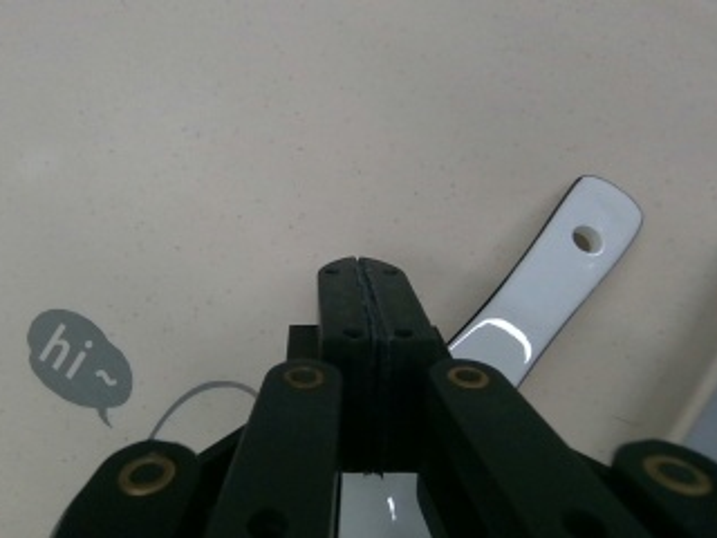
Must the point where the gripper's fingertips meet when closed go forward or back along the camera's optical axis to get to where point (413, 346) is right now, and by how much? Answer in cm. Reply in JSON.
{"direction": "back", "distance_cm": 3.8}

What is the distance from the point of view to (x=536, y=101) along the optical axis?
126 millimetres

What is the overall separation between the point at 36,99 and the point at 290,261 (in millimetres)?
88

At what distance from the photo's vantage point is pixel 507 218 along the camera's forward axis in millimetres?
119

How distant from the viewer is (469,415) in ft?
0.205

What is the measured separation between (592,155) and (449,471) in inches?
3.57

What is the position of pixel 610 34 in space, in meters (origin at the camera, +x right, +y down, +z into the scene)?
(0.064, -0.060, 0.130)

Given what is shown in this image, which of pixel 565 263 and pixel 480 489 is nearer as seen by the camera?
pixel 480 489

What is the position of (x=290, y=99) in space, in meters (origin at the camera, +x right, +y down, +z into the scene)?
(-0.018, -0.045, 0.128)

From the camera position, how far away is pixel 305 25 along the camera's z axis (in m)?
0.133

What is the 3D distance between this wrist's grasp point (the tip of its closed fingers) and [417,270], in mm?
17

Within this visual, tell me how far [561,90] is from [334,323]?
90 millimetres

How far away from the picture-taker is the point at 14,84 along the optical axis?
13.1 centimetres

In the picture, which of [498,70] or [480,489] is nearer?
[480,489]

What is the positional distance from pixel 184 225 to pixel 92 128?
0.040 m

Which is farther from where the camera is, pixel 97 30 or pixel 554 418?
pixel 97 30

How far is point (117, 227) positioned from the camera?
120 millimetres

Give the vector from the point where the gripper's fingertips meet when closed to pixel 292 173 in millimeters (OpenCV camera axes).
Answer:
(-16, -31, 10)

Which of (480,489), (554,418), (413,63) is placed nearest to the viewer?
(480,489)

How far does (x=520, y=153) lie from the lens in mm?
123

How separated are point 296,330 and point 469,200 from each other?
0.057 meters

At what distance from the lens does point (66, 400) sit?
0.362 ft

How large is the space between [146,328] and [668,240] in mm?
123

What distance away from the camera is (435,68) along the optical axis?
0.422ft

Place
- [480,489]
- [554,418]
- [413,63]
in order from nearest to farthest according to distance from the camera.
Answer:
1. [480,489]
2. [554,418]
3. [413,63]

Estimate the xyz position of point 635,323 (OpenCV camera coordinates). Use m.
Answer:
(0.061, 0.012, 0.113)

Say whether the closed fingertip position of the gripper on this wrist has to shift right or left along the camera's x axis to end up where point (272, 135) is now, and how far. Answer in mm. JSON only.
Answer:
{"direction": "left", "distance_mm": 21}
